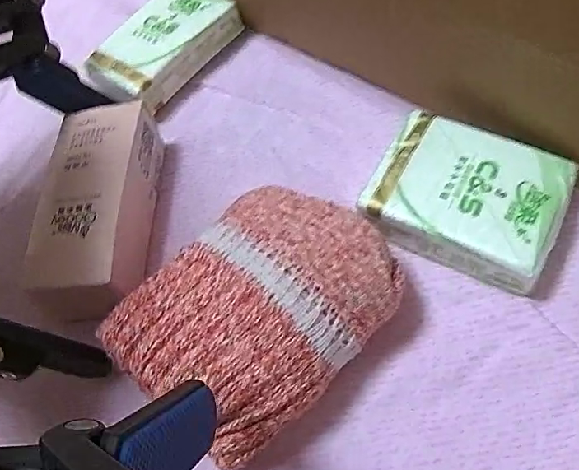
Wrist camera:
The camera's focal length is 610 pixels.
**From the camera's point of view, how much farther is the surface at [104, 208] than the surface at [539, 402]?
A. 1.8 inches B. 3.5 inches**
A

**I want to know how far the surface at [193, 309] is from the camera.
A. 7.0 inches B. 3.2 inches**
A

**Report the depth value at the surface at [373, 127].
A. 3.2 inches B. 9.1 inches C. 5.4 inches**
B

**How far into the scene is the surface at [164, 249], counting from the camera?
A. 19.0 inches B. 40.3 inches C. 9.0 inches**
C

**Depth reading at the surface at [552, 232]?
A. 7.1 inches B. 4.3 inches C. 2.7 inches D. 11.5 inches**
A

